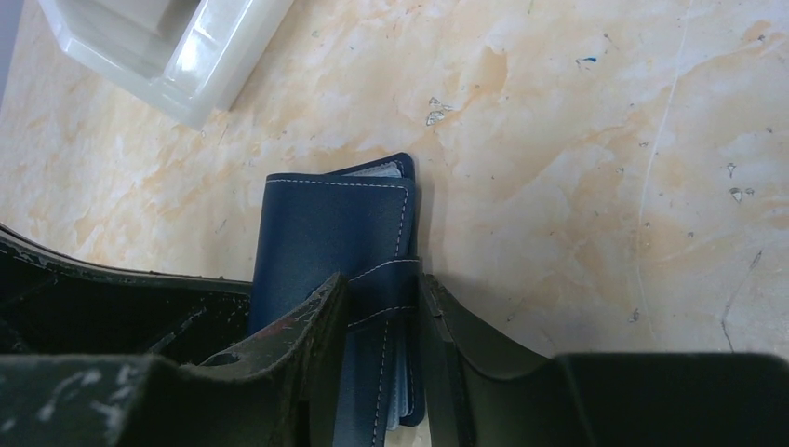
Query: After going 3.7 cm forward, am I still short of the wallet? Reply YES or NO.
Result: NO
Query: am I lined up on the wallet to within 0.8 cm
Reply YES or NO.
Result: NO
